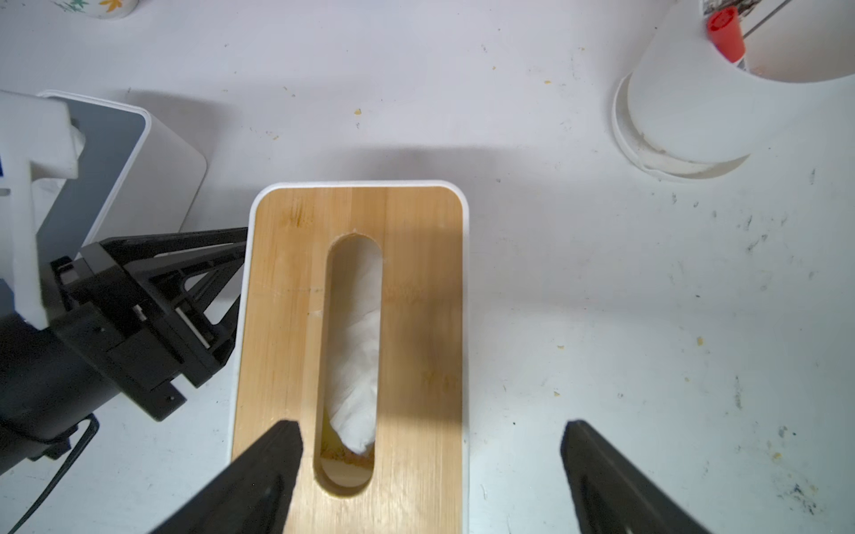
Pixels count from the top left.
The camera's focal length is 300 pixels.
(1) The bamboo-lidded tissue box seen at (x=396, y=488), left of the hand or right of it?
Solution: left
(2) how far do the fingers have to go forward to get to the bamboo-lidded tissue box
Use m.
Solution: 0.013 metres
